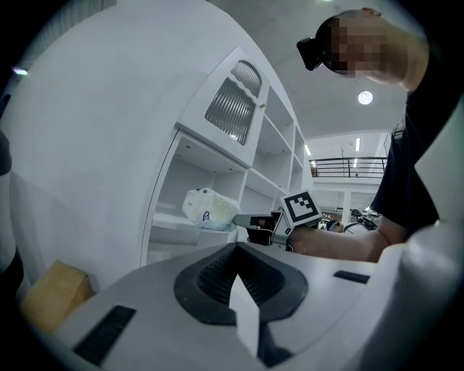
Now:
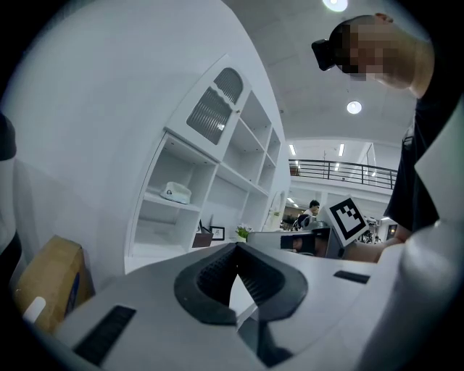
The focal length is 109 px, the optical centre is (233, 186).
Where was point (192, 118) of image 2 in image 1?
[211, 112]
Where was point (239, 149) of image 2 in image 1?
[262, 152]
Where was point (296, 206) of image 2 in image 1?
hidden
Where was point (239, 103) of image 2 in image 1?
[261, 98]
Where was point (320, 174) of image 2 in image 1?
[340, 173]
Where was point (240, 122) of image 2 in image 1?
[265, 118]
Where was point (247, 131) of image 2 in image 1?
[273, 129]
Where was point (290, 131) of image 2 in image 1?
[306, 130]
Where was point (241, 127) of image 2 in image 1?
[267, 124]
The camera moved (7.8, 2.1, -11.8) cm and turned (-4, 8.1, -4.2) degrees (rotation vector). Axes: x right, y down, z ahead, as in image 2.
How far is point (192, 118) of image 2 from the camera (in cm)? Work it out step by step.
Match in image 1: (211, 112)
Lens distortion: too large to triangulate
Depth by eye ~ 39.6 cm
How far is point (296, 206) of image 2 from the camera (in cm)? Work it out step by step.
Match in image 1: hidden, so can't triangulate
Depth by eye ~ 526.3 cm
